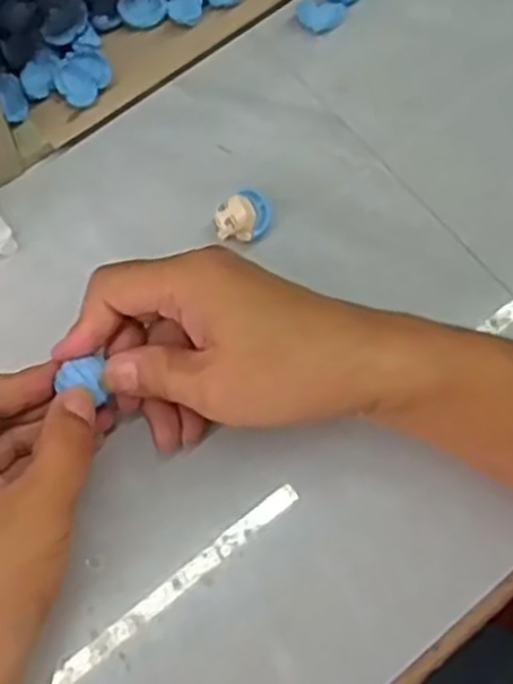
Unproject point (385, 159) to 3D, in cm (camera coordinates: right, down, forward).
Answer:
(7.1, -10.2, 48.8)

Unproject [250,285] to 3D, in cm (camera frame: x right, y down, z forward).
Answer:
(-0.3, -2.4, 37.1)

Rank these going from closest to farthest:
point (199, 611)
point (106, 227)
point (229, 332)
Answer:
point (229, 332) < point (199, 611) < point (106, 227)

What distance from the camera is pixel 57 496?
0.365 meters

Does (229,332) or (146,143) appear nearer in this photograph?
(229,332)

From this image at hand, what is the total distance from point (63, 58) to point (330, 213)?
16.8cm

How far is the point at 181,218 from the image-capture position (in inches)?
18.42

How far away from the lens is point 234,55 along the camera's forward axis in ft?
1.648

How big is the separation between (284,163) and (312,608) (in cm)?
22.9

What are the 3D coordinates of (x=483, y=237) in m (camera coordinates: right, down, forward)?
(0.120, -0.057, 0.479)

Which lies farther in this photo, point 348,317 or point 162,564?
point 162,564

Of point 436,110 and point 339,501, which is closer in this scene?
point 339,501

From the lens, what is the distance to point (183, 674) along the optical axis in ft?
1.339

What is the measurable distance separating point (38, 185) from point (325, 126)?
16.4cm

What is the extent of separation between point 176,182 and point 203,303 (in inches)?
4.96

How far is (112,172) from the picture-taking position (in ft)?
1.546

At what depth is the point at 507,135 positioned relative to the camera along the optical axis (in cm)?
49.8

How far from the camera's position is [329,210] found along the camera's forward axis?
47.9cm

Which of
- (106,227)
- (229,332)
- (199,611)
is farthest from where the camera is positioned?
(106,227)

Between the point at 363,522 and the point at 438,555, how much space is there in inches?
1.50

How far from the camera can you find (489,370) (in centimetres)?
37.4

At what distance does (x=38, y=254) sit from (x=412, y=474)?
8.61 inches

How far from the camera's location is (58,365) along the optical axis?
0.400 meters
